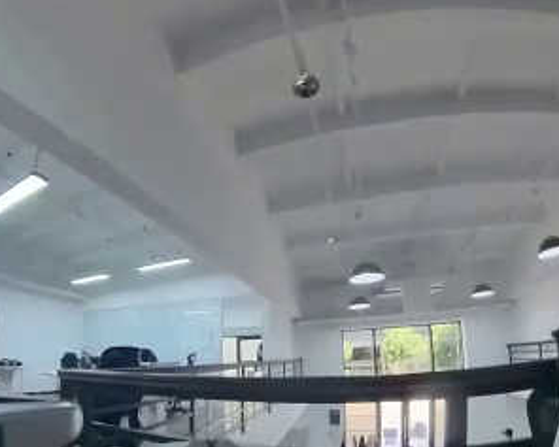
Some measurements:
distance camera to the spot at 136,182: 1.74 m
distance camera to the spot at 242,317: 5.20 m
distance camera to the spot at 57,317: 4.54 m
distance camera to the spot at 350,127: 3.50 m
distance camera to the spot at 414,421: 5.22 m
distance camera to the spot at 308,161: 4.19 m
